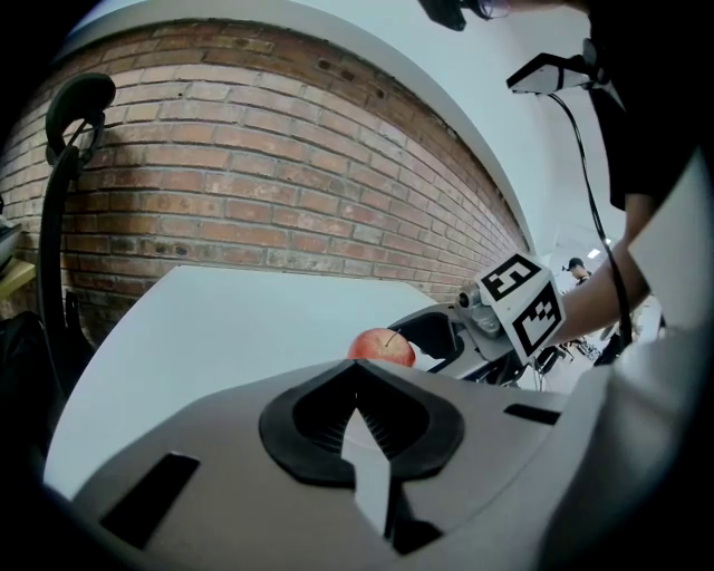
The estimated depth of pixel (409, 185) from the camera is 54.7 cm.
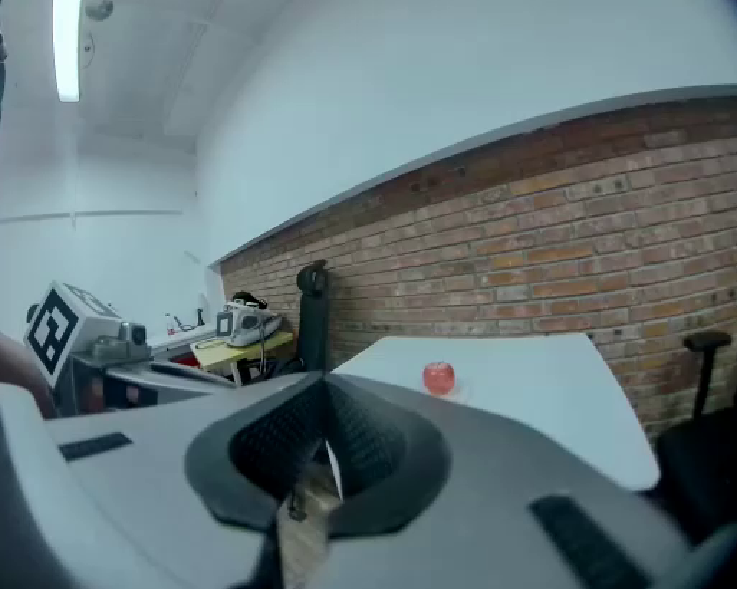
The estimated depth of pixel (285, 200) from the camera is 106.8 cm.
